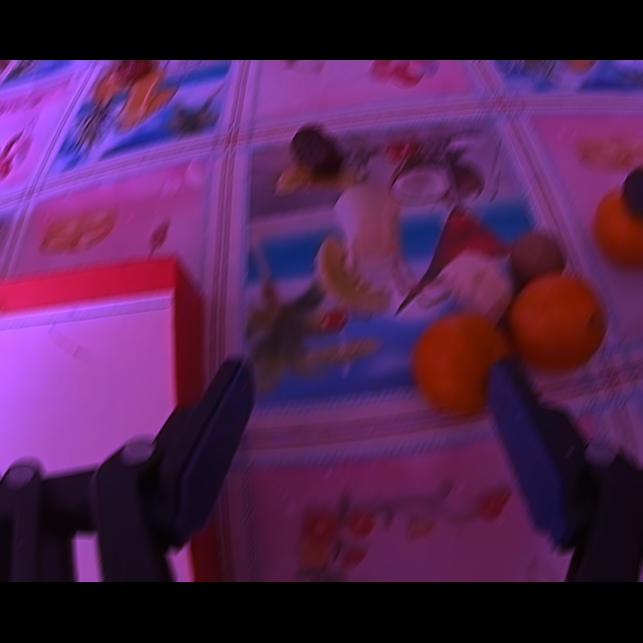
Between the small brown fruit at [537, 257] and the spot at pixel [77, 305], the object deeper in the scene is the spot at pixel [77, 305].
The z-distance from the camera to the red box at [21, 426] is 15.6 cm.
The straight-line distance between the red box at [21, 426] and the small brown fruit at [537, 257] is 22.2 cm.
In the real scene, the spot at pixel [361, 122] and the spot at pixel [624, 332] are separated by 15.8 cm, point to point.
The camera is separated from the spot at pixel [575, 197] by 16.5 cm.
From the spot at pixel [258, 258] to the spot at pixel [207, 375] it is 5.3 cm.
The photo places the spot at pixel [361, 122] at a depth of 20.1 cm.
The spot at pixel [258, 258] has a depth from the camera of 17.8 cm.
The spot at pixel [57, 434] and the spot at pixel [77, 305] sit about 5.8 cm from each other.
